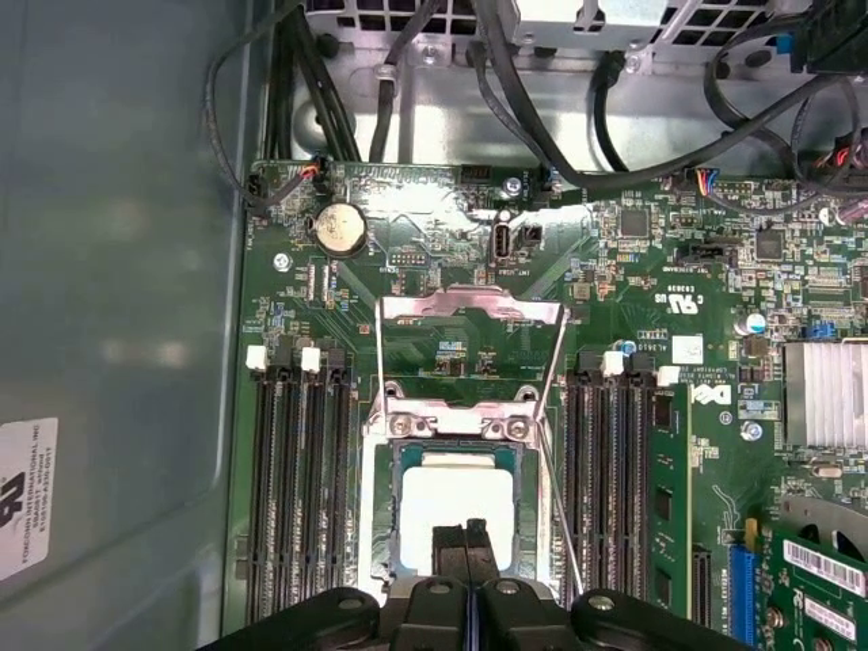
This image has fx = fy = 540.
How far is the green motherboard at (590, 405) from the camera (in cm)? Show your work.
Actual size ≈ 22.8 cm
Opposite edges: (236, 395), (791, 412)
Apparent size = √((791 - 236)² + (412 - 395)²) = 555 px
Depth = focal length × actual size / apparent size = 540 × 22.8 / 555 = 22.2 cm
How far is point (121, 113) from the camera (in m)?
0.14
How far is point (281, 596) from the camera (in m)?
0.21
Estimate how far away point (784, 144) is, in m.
0.22
